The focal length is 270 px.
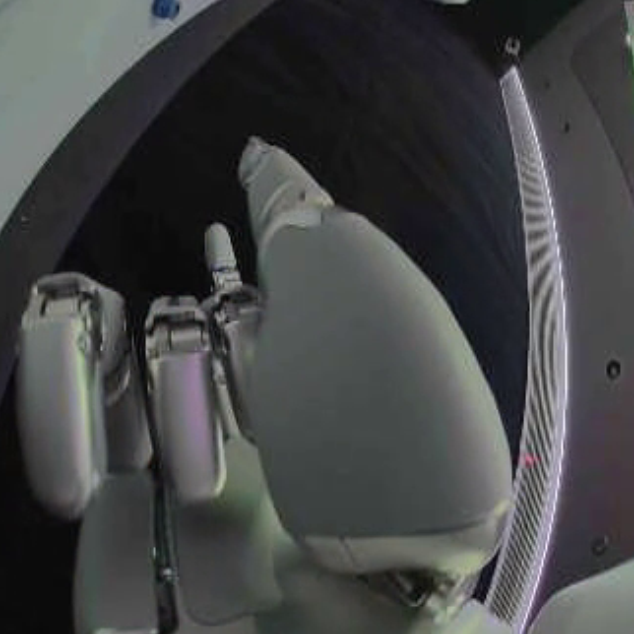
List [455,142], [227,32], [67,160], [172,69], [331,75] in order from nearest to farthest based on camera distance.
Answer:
[67,160] < [172,69] < [227,32] < [331,75] < [455,142]

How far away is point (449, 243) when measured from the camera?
3.243 ft

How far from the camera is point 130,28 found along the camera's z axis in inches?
5.22

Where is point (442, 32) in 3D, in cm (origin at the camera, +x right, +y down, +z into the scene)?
(102.0, -170.8, 142.6)

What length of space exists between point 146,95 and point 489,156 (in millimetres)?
1722

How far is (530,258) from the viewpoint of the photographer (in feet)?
3.968

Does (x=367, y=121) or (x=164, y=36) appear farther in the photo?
(x=367, y=121)

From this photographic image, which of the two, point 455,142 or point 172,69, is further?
point 455,142

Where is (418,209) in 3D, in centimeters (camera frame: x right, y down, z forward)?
(39.5, -32.0, 94.2)

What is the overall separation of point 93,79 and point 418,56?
169.5 centimetres

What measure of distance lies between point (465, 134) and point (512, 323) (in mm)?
850

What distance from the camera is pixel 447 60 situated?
1.339m

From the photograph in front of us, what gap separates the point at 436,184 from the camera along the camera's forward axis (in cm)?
101.1

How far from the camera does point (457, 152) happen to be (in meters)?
1.130

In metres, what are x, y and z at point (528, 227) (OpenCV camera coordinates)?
(1.275, -0.379, 1.261)

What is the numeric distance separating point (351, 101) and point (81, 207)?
0.992 metres

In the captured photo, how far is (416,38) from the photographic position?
1230 mm

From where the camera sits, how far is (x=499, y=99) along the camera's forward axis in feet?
5.264

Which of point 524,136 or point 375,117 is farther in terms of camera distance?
point 524,136

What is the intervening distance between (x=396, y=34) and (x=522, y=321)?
1.465m

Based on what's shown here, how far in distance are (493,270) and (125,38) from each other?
1379 millimetres

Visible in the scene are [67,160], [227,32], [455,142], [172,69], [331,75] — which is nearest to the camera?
[67,160]

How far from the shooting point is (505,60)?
5.560ft
